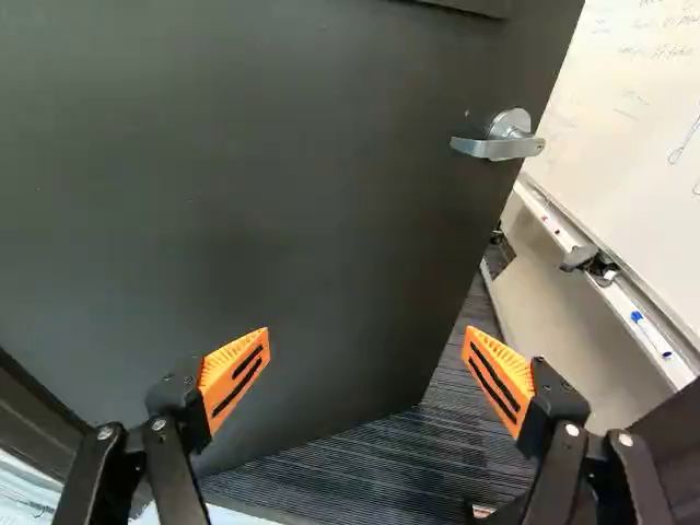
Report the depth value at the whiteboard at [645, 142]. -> It's about 65 centimetres away.
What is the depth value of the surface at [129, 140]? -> 29 centimetres.
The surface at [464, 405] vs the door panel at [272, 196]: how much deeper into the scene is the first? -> That's about 69 centimetres.
